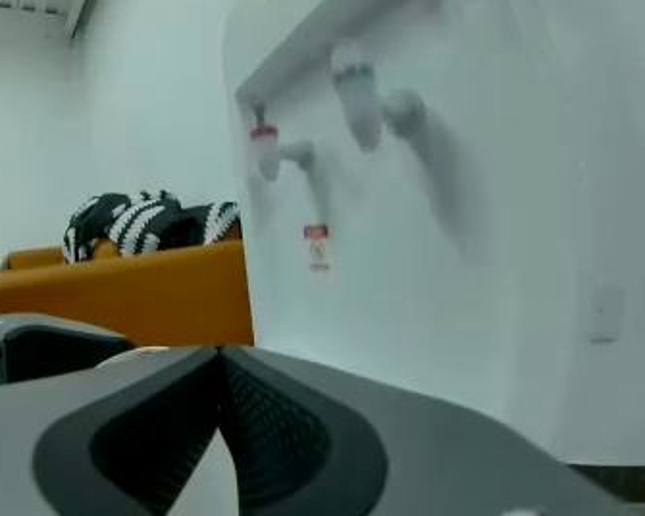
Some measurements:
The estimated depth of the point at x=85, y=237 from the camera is 702 millimetres.
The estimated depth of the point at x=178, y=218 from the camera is 752 millimetres.
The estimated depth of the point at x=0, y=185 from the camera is 1356 millimetres.
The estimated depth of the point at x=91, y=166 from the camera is 1698 millimetres.
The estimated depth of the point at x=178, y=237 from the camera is 785 millimetres.
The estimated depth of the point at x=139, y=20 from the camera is 995 millimetres.
